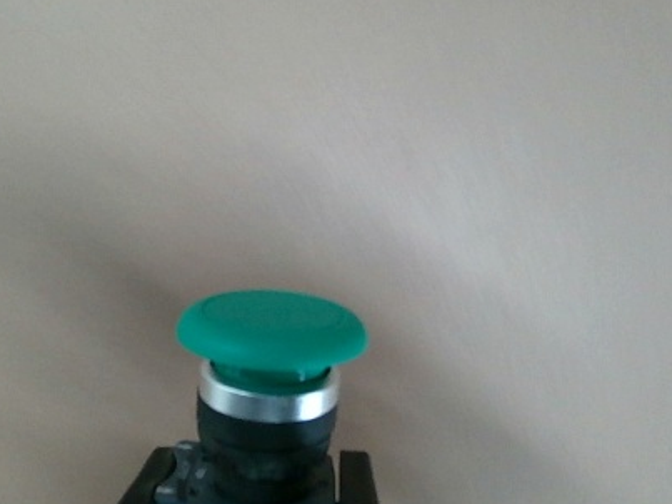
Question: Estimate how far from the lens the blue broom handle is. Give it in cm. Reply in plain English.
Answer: I can't see the blue broom handle here.

Question: which one closer to camera, the green button or the spot at 307,189? Reply in plain English.
Answer: Of the green button and the spot at 307,189, the camera is closer to the green button.

